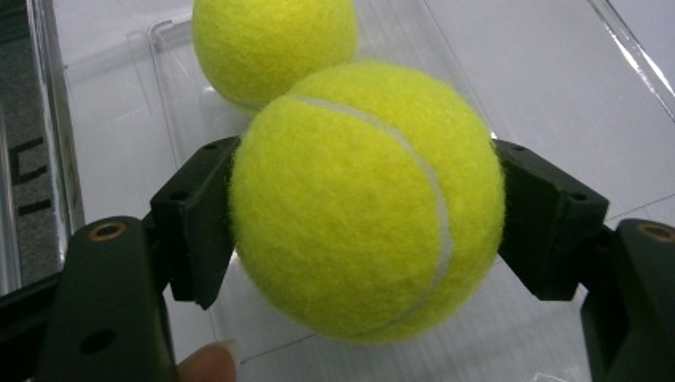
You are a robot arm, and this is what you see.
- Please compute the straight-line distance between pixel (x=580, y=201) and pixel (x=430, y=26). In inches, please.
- 6in.
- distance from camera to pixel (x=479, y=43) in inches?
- 7in.
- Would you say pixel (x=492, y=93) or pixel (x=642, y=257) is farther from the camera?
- Pixel (x=492, y=93).
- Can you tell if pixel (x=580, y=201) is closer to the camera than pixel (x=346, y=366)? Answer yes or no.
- Yes.
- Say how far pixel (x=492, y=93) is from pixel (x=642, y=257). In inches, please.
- 5in.
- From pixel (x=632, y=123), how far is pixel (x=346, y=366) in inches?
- 7in.
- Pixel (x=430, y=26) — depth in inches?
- 7in.
